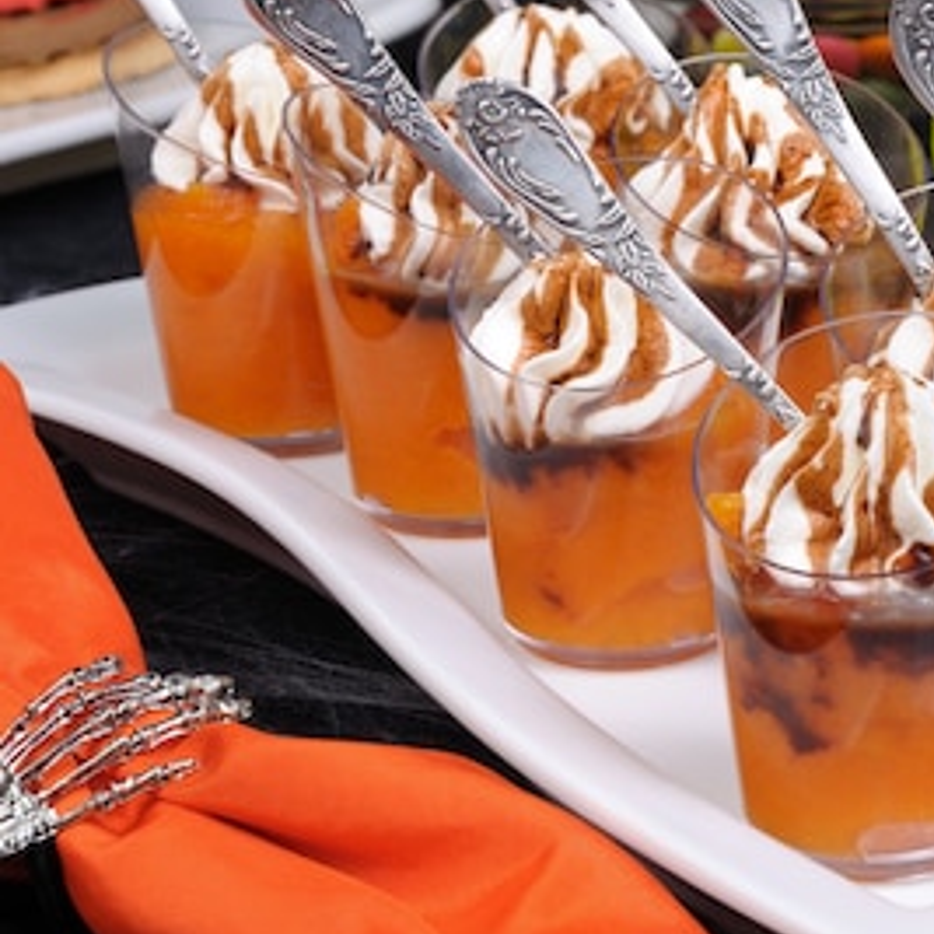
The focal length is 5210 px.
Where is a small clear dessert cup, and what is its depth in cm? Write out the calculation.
Pixel: (879, 645)
Opposite edges: (879, 323), (879, 876)
Apparent size = 876 - 323 = 553 px
True size ~ 7.6 cm
Depth = focal length * true size / apparent size = 5210 * 7.6 / 553 = 71.6 cm
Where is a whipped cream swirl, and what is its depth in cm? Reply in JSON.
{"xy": [872, 487], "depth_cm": 71.5}
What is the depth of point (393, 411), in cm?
81.1
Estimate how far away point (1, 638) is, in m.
0.741
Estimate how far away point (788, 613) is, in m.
0.708
